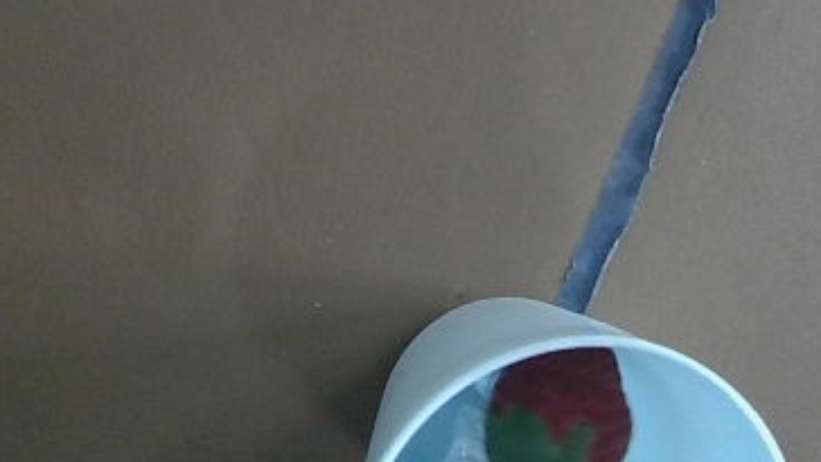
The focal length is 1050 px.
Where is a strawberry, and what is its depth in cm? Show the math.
Location: (558, 420)
Edge pixels: (488, 431), (630, 431)
Size in pixels = 630 - 488 = 142 px
Real size ≈ 3.2 cm
Depth = focal length · real size / size in pixels = 1050 · 3.2 / 142 = 23.7 cm
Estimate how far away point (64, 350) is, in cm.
23.4
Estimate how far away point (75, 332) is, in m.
0.234
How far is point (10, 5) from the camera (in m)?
0.231
